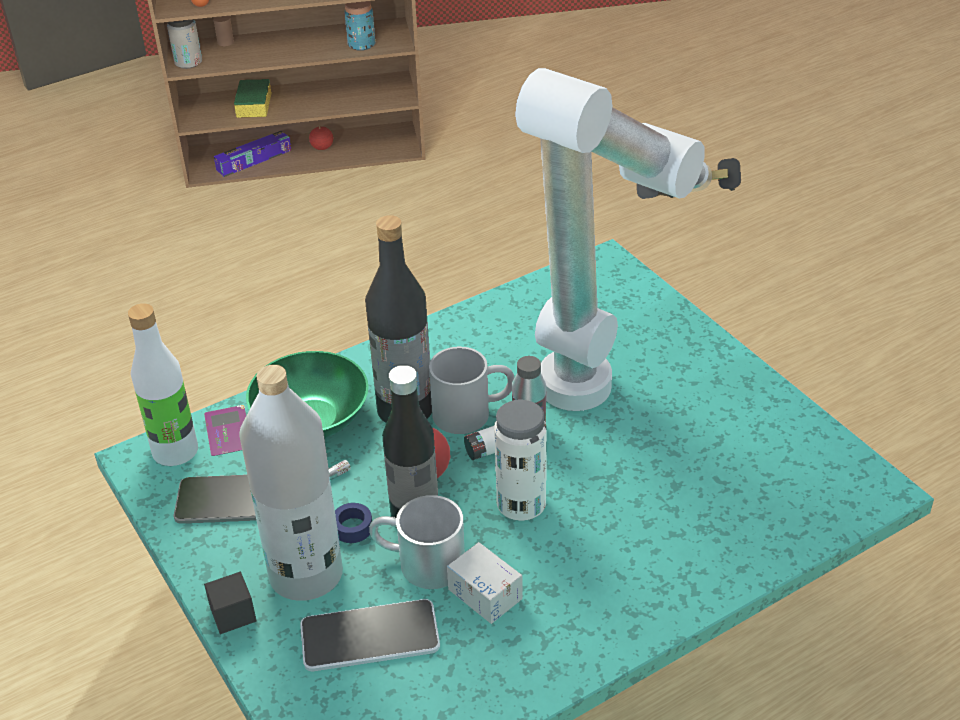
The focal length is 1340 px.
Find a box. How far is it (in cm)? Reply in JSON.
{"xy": [485, 582], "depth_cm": 150.7}
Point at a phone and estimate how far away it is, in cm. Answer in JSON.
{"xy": [369, 635], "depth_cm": 149.9}
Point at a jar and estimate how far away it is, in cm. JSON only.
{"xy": [520, 459], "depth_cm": 155.7}
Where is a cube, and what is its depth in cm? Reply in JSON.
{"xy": [230, 602], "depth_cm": 149.5}
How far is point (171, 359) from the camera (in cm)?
164.0
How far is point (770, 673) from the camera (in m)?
2.18
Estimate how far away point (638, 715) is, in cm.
213.0
